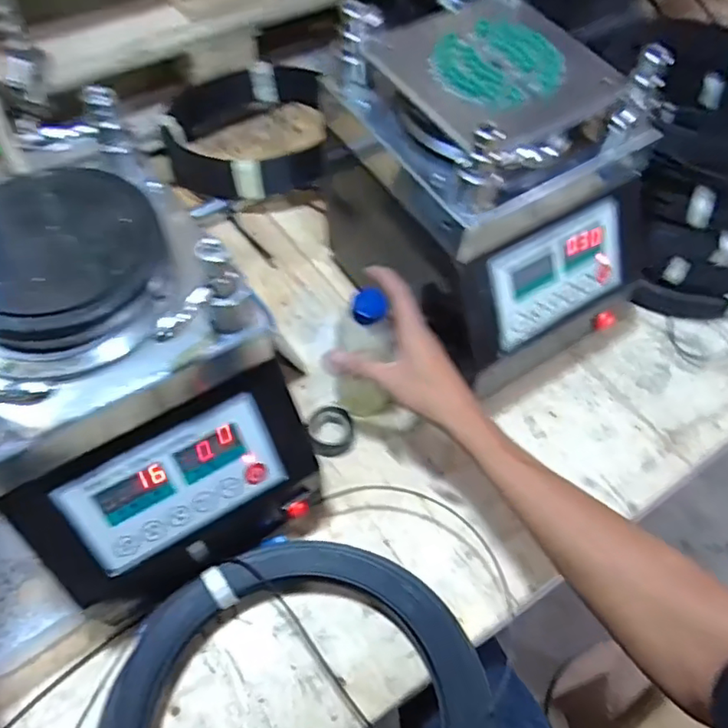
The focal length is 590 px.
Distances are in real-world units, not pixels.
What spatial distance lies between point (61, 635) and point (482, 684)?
369 mm

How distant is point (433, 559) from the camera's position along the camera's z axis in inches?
22.19

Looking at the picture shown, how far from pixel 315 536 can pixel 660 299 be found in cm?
50.5

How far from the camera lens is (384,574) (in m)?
0.51

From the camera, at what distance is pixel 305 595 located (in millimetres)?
543

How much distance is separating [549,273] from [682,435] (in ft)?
0.84

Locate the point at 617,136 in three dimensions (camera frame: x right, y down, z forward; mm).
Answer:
(223, -196, 543)

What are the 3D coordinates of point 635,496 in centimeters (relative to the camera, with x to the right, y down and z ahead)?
(28.6, 14.2, 60.8)

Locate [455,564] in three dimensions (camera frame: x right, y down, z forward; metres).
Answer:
(0.092, 0.202, 0.569)

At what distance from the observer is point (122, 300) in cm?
41.1

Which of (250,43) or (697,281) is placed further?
(250,43)

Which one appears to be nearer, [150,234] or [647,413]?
[150,234]

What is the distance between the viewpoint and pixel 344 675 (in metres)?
0.51

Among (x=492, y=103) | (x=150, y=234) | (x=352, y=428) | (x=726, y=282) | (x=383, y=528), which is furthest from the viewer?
(x=726, y=282)

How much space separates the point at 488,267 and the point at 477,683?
36.1 cm

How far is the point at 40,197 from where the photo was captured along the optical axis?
0.45 metres

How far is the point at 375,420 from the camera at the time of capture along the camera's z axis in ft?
2.15

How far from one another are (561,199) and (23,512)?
0.50 m

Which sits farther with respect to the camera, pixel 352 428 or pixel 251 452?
pixel 352 428

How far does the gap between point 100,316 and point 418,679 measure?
15.78 inches

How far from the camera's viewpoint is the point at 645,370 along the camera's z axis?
0.69m

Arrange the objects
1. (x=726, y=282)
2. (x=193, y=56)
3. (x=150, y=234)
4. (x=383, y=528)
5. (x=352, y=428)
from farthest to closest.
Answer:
(x=193, y=56), (x=726, y=282), (x=352, y=428), (x=383, y=528), (x=150, y=234)

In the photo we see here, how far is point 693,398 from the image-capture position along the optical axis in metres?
0.68
